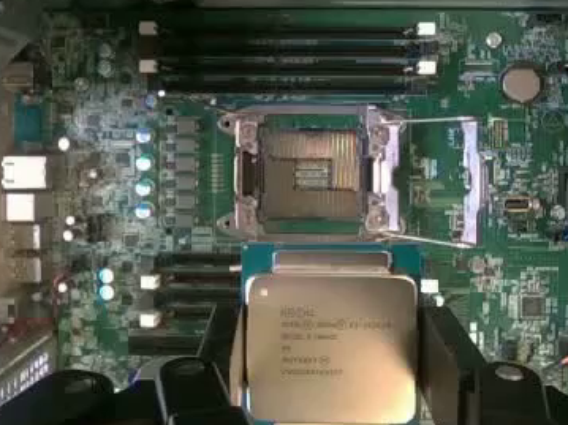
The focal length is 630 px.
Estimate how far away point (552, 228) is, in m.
0.337
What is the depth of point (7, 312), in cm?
32.3
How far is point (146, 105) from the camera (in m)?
0.341
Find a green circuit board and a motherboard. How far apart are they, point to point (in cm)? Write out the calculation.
Green circuit board: pixel (489, 152), depth ≈ 34.0 cm
Motherboard: pixel (208, 133), depth ≈ 34.5 cm
Difference in the image plane ≈ 15.5 cm
Depth difference = 34.5 − 34.0 = 0.5 cm
Distance = √(difference in the image plane² + depth difference²) = √(15.5² + 0.5²) = 15.5 cm
